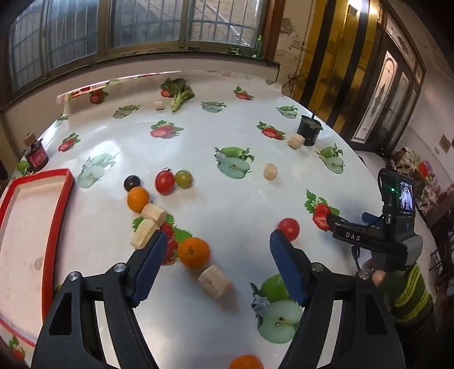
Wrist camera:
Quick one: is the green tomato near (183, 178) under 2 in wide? yes
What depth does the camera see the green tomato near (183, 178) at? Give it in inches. The depth is 10.0 in.
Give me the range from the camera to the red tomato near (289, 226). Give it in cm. It's about 20.5 cm away.
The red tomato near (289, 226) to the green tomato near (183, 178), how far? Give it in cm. ~16.1 cm
